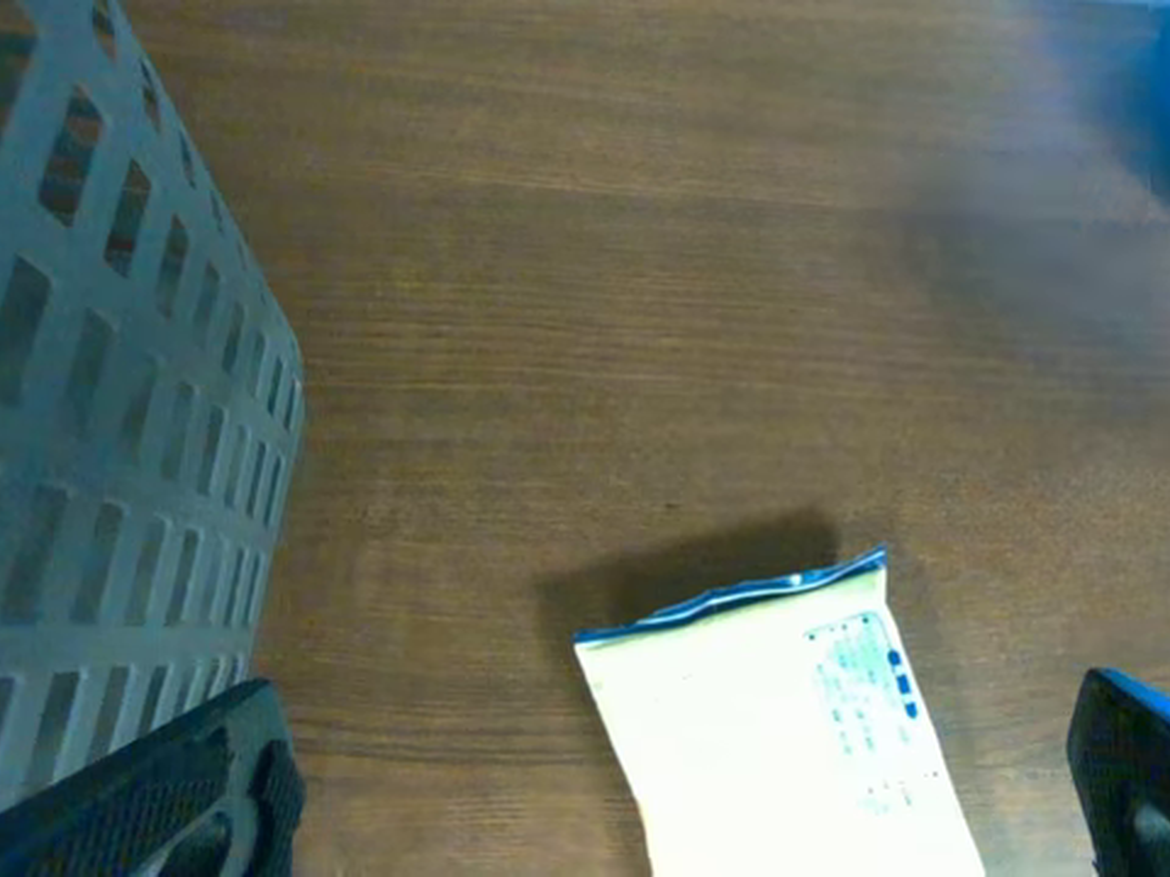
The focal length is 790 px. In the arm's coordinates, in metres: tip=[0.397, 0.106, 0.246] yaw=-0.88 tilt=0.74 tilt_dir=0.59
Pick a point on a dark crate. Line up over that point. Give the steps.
Dark crate: at (71, 417)
Going straight down, the gripper lands at: (626, 684)
Offset right in the image ≈ -0.130 m
Offset up in the image ≈ 0.058 m
Image right, in the arm's axes = (cos(yaw), sin(yaw)) = (cos(-0.88), sin(-0.88)) = (0.637, -0.771)
Image up, in the arm's axes = (-sin(yaw), cos(yaw)) = (0.771, 0.637)
Move = offset right * image right + offset up * image up = -0.130 * (0.637, -0.771) + 0.058 * (0.771, 0.637) = (-0.038, 0.137) m
Goal = tip + move = (0.397, 0.106) + (-0.038, 0.137) = (0.359, 0.243) m
Distance to move = sqrt((-0.038)^2 + 0.137^2) = 0.142 m
Already lined up (within 0.02 m)? 0.142 >= 0.02, so no
